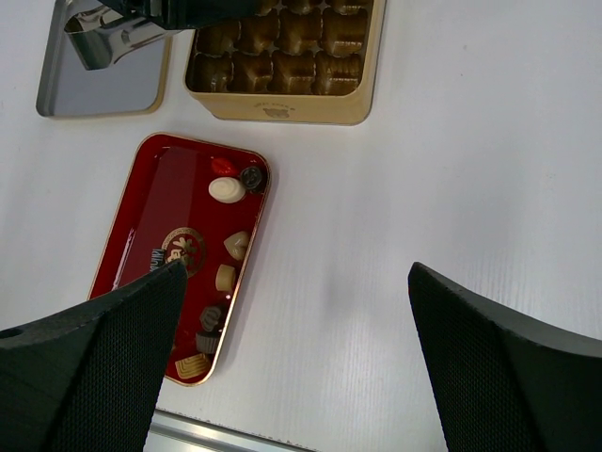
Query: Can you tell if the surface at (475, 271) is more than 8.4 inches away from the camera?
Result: Yep
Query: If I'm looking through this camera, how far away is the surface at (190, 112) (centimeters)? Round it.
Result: Estimated at 42 centimeters.
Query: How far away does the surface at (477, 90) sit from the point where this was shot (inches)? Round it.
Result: Somewhere near 13 inches.
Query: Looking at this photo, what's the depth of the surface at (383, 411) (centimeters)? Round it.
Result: 32 centimeters.
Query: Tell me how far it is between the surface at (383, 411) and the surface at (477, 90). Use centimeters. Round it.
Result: It comes to 30 centimeters.
